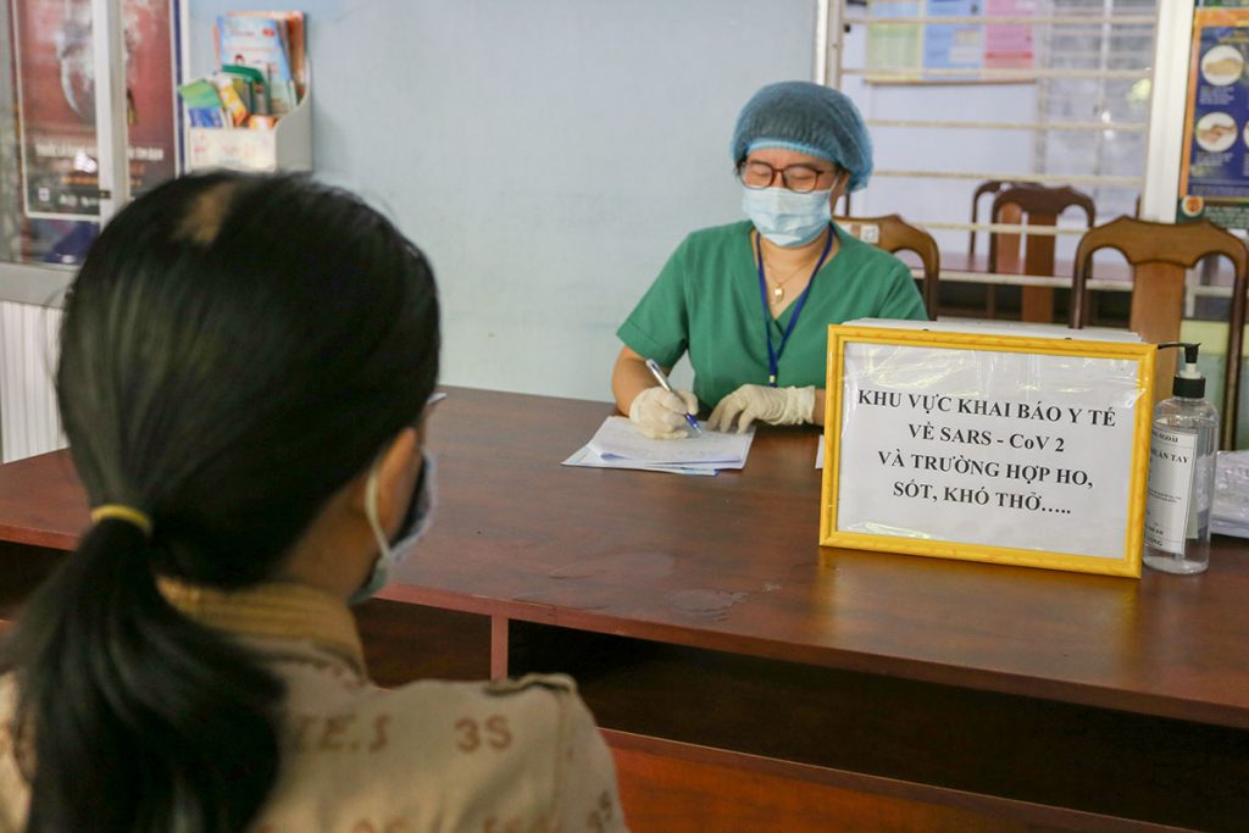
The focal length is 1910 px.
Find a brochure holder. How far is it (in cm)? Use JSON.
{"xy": [256, 144], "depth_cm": 344.3}
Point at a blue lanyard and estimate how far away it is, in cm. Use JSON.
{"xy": [795, 309], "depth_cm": 255.6}
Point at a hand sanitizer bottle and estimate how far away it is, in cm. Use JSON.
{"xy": [1182, 475], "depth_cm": 182.8}
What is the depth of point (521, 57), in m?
3.35
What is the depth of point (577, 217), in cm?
338.3
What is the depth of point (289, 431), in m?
1.29
